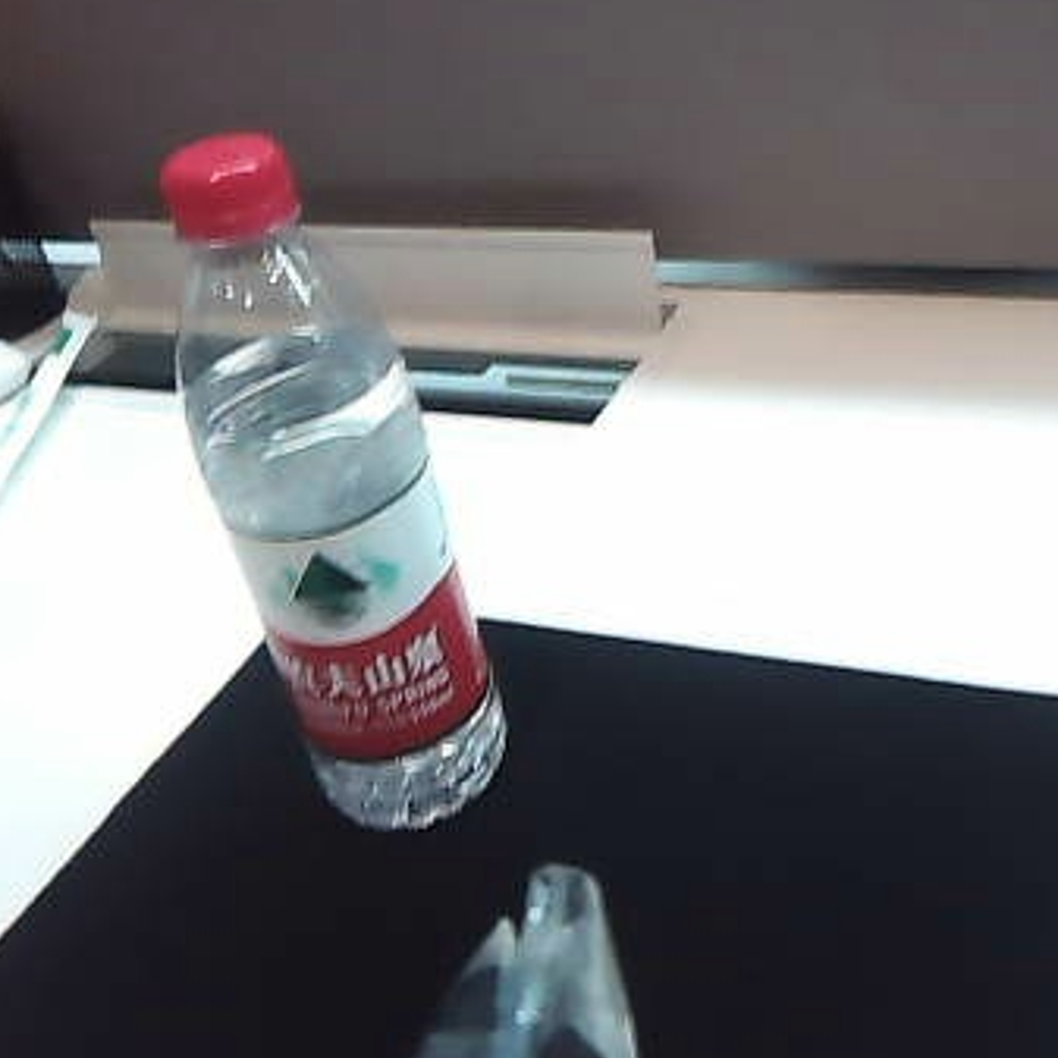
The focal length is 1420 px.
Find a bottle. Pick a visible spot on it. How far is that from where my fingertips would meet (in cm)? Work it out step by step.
Where the fingertips would meet: at (521, 981), depth ≈ 9.6 cm
Bottle: at (328, 513), depth ≈ 39.8 cm
Ahead = object depth − fingertip depth = 39.8 − 9.6 = 30.2 cm
Right of the fingertips ≈ -8.2 cm
Down from the fingertips ≈ -1.3 cm
Total distance = √(ahead² + right² + down²) = √(30.2² + (-8.2)² + (-1.3)²) = 31.3 cm
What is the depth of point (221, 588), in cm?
60.8
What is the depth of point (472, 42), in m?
0.72
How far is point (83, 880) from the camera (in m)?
0.47
